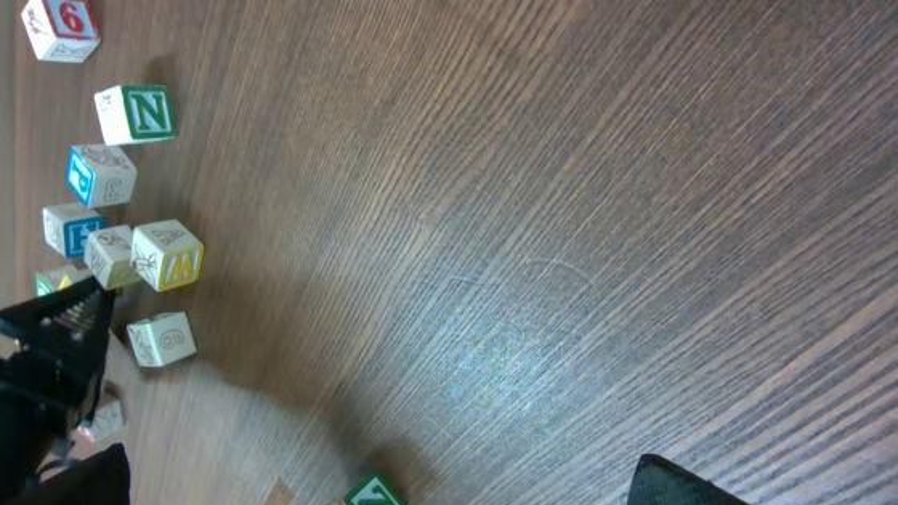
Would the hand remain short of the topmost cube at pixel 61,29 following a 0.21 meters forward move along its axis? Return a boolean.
true
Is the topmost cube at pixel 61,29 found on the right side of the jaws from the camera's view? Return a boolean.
false
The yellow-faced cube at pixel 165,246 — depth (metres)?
0.308
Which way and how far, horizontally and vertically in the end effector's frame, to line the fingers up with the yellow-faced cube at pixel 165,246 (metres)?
left: 0.128 and down: 0.034
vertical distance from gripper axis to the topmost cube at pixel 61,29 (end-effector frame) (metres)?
up: 0.084
